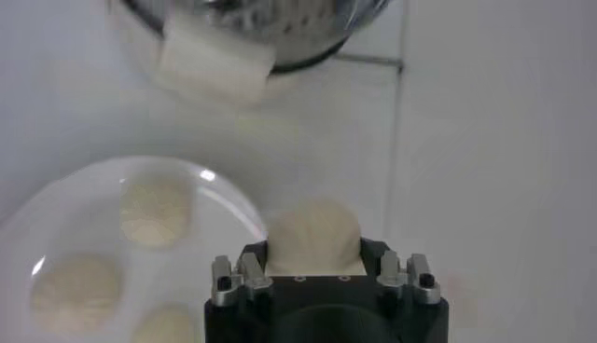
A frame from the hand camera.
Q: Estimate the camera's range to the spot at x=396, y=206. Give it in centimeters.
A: ~51.9 cm
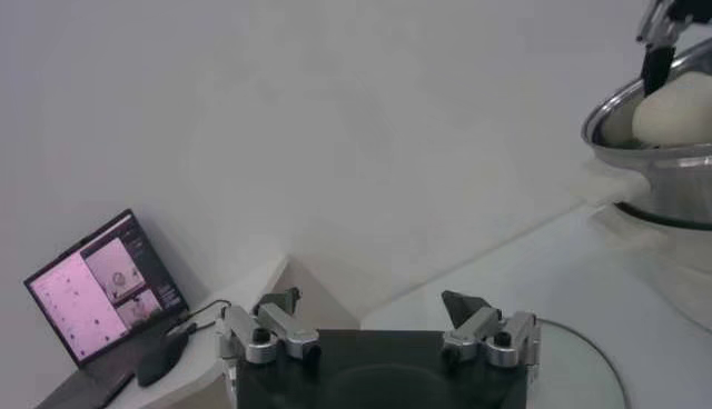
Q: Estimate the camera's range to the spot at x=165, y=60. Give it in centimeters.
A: ~67.4 cm
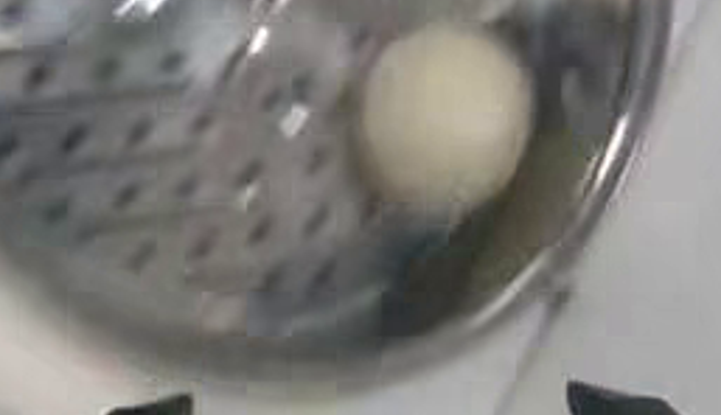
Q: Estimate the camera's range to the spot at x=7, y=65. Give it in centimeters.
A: ~31.3 cm
